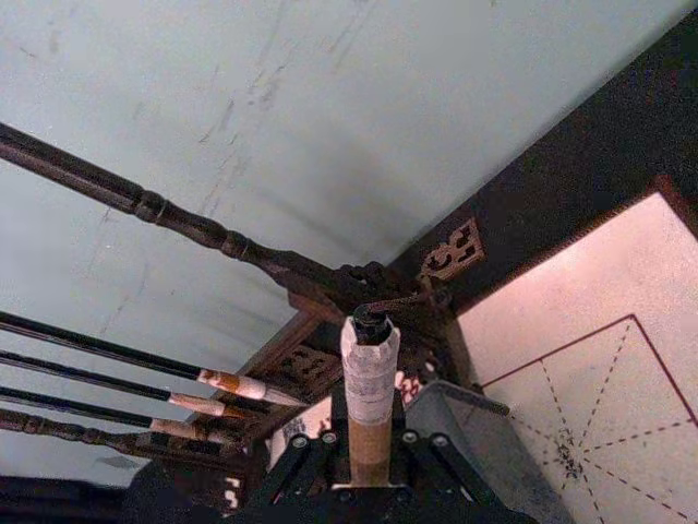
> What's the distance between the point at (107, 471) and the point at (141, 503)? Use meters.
0.133
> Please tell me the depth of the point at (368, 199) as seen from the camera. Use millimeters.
339
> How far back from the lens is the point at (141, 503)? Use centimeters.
73.1
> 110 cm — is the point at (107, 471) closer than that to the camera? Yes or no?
Yes.
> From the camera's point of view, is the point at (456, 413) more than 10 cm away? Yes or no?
Yes.
